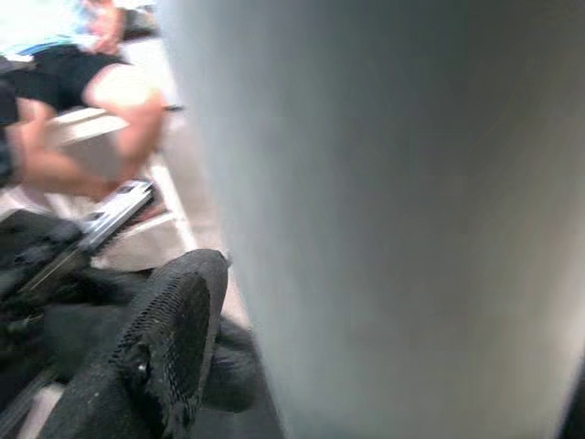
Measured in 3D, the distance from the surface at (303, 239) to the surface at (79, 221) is 12.9 cm.
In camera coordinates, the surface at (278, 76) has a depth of 3.8 cm.
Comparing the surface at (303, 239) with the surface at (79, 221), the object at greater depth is the surface at (79, 221).
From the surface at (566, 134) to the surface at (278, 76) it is 2.7 cm.
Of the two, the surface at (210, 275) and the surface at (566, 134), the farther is the surface at (210, 275).
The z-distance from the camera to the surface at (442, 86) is 3.1 cm.
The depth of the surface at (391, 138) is 4.3 cm.
